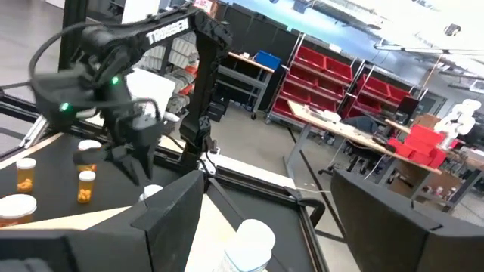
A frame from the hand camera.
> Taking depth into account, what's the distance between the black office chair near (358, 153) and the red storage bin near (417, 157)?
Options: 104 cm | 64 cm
64 cm
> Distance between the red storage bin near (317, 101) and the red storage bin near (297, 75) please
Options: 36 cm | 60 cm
60 cm
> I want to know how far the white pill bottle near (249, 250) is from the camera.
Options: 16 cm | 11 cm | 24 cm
24 cm
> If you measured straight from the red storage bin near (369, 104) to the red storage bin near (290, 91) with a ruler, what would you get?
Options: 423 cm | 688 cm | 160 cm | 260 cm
160 cm
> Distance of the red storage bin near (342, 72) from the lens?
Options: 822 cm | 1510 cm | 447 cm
447 cm
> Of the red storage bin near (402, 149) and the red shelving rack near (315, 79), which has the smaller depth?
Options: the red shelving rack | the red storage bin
the red storage bin
